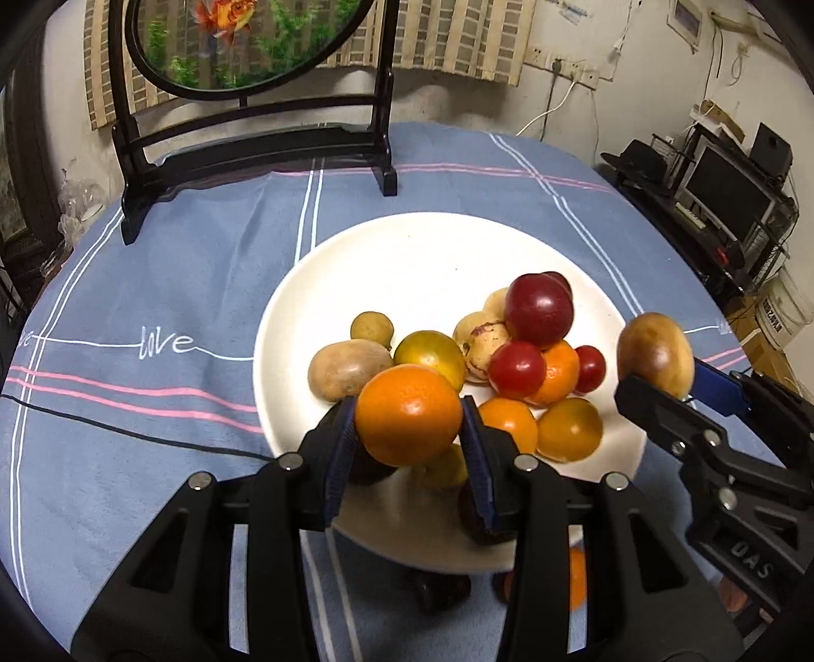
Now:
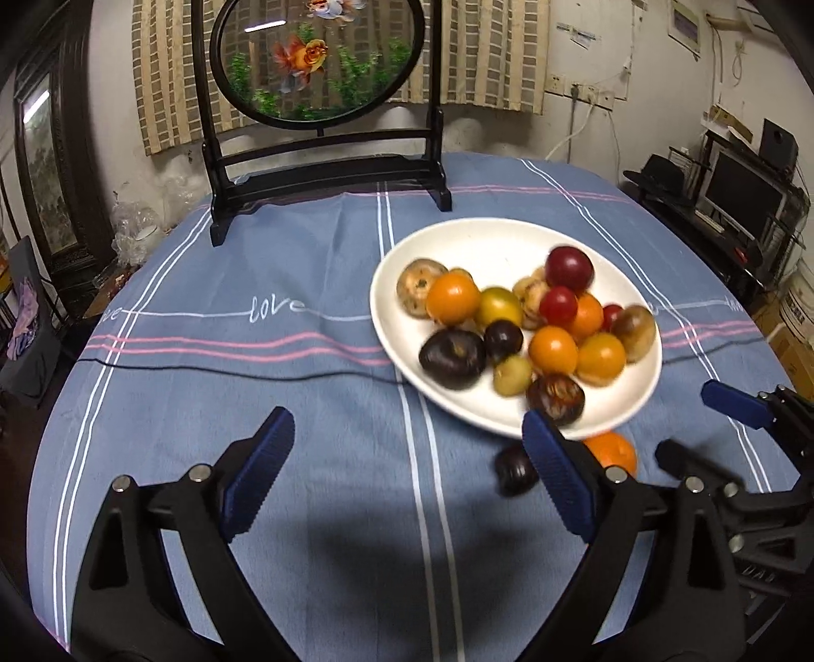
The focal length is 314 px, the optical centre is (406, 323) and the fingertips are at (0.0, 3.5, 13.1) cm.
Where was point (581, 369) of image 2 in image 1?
[542, 447]
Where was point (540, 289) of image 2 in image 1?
[493, 337]
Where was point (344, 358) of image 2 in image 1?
[227, 425]
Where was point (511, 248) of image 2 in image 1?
[463, 252]
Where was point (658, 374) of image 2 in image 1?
[641, 455]
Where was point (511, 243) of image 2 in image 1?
[463, 246]
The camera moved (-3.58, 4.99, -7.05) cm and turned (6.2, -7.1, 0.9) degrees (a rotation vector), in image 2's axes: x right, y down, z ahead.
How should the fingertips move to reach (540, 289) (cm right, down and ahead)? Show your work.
Match in image 1: (493, 337)
Lens distortion: small
Corrected for the turn = (493, 337) rotated by (-6.2, 7.1, -0.9) degrees = (538, 371)
Parallax in y = 371 − 289 = 82 px
Pixels from centre = 371 − 323 = 48 px
Depth = (focal length × move down − pixels from centre × move ahead) / parallax = (314 × 4.99 − 48 × (-7.05)) / 82 = (1566.86 − (-338.4)) / 82 = 1905.26 / 82 = 23.2 cm
Right of the camera ≈ 10.7 cm
Down from the camera ≈ -2.7 cm
From the fingertips = (right, down, depth) − fingertips = (10.7, -2.7, 23.2) − (0.0, 3.5, 13.1) = (10.7, -6.2, 10.1) cm
Between the fingers? no
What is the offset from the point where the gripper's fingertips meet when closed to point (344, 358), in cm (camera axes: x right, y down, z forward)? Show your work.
Match in image 1: (227, 425)
Lens distortion: too large to triangulate
Depth ≈ 22.1 cm
Right of the camera ≈ -4.5 cm
Down from the camera ≈ 2.6 cm
From the fingertips = (right, down, depth) − fingertips = (-4.5, 2.6, 22.1) − (0.0, 3.5, 13.1) = (-4.5, -0.9, 9.0) cm
Between the fingers? no
